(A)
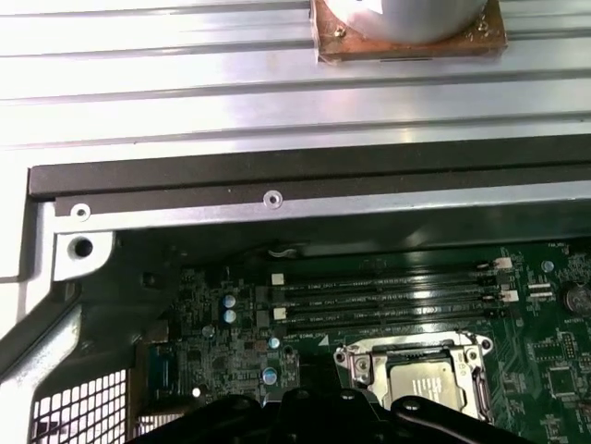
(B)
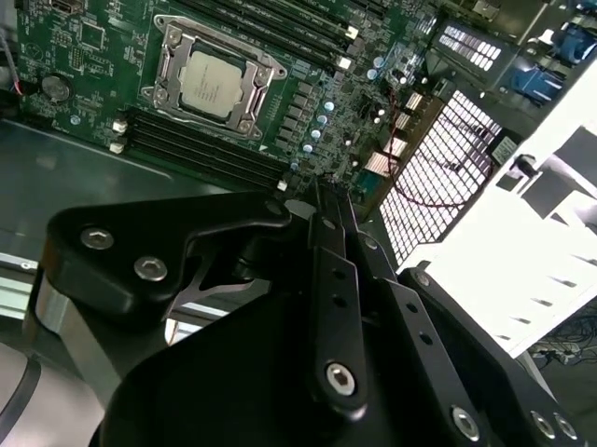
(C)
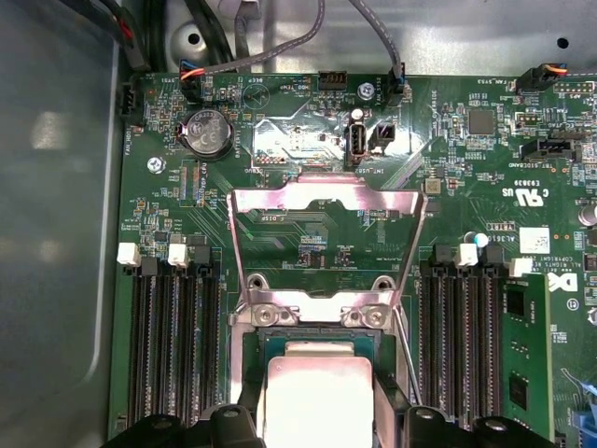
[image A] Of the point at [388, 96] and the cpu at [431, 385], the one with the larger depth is the point at [388, 96].
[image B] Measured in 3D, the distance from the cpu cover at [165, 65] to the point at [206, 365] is 272 mm.
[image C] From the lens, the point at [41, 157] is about 120 mm away.
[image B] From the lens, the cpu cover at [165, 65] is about 279 mm away.
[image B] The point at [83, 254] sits 69 mm from the camera.
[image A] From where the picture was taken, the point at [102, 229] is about 94 mm away.
